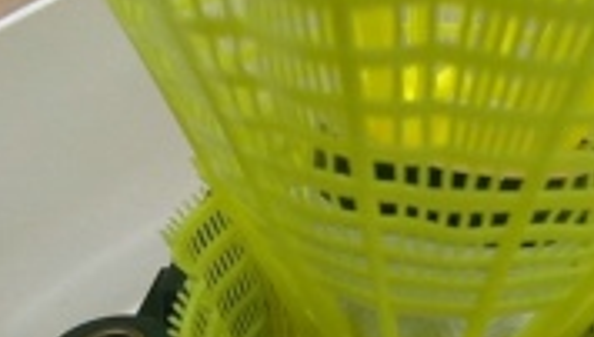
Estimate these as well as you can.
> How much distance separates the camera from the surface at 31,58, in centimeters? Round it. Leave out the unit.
16
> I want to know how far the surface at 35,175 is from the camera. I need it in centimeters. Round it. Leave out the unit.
18
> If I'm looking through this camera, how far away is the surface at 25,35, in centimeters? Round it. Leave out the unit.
15
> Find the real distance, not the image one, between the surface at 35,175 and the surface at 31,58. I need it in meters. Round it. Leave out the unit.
0.03
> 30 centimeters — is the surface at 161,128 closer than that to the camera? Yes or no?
yes
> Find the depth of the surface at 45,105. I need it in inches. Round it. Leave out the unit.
7
